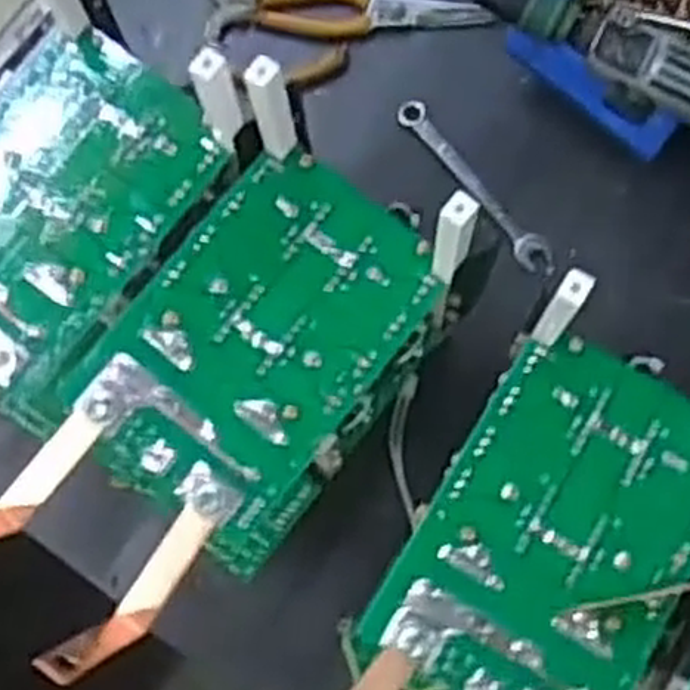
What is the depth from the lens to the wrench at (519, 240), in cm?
67.2
